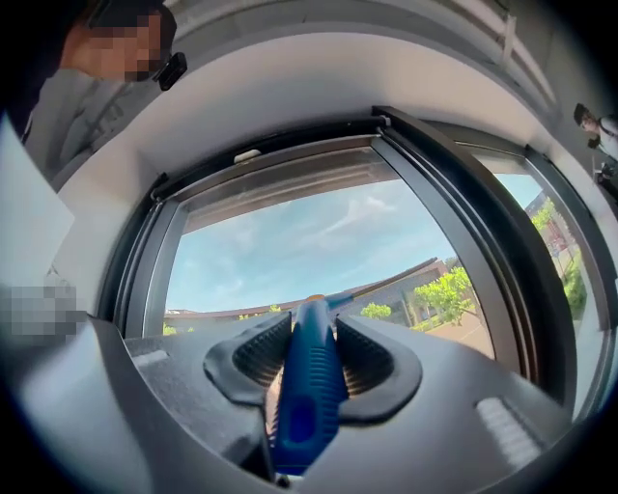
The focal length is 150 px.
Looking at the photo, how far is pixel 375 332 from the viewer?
62 mm

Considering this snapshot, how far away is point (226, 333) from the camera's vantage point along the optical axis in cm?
5.3

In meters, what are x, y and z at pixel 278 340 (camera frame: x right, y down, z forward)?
(-0.021, 0.057, 0.077)

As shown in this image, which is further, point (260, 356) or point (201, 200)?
point (201, 200)

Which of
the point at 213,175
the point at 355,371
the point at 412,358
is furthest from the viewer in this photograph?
the point at 213,175

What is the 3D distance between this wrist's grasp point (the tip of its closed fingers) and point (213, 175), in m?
0.45

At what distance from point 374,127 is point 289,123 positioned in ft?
0.87

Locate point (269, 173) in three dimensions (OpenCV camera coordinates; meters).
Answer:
(-0.145, -0.239, 0.448)

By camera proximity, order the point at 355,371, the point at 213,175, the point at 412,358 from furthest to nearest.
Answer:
the point at 213,175, the point at 355,371, the point at 412,358

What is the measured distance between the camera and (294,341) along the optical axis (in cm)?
8.6

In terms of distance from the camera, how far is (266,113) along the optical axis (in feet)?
1.15

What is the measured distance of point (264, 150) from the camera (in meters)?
0.34

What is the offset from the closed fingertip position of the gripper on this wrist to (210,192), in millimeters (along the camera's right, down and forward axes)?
(-383, -250, 359)

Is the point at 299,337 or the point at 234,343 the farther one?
the point at 299,337

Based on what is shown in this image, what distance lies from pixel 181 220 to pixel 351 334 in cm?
64.4

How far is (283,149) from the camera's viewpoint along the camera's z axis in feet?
1.13

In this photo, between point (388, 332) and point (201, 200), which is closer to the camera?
point (388, 332)

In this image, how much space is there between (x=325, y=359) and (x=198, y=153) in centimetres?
66.6

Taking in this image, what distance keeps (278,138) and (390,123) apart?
0.31 m

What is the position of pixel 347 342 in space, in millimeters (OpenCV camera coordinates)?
(20, 58, 76)

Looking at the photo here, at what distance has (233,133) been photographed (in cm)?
37.7

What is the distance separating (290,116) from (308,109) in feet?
0.20

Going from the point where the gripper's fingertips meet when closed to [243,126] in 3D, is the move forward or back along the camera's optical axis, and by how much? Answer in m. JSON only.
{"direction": "forward", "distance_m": 0.262}

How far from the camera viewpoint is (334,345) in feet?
0.27

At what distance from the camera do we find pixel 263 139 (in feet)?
1.07

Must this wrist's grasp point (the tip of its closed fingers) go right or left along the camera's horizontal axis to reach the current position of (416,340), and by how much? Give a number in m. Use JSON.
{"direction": "right", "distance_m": 0.053}
